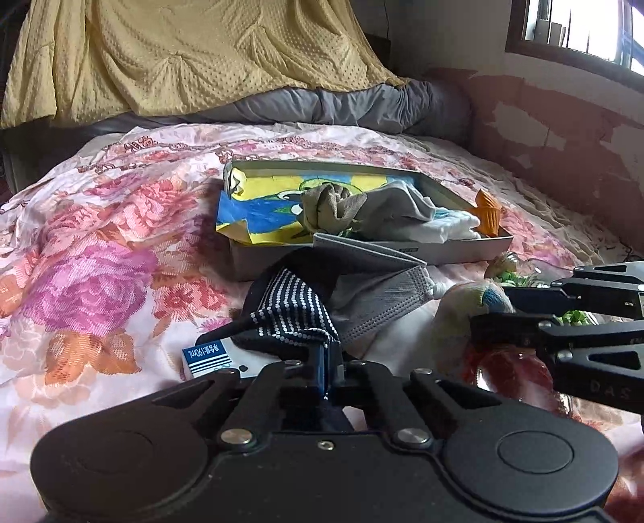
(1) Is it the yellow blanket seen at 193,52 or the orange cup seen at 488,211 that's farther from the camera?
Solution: The yellow blanket.
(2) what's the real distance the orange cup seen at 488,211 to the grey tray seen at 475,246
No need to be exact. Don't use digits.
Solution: Sixty-four millimetres.
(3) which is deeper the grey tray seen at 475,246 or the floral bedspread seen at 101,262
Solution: The grey tray.
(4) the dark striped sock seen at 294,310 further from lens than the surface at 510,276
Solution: Nope.
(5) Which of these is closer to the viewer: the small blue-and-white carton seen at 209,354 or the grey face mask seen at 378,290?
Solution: The small blue-and-white carton.
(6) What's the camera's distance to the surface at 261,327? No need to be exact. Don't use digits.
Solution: One hundred seventy-nine millimetres.
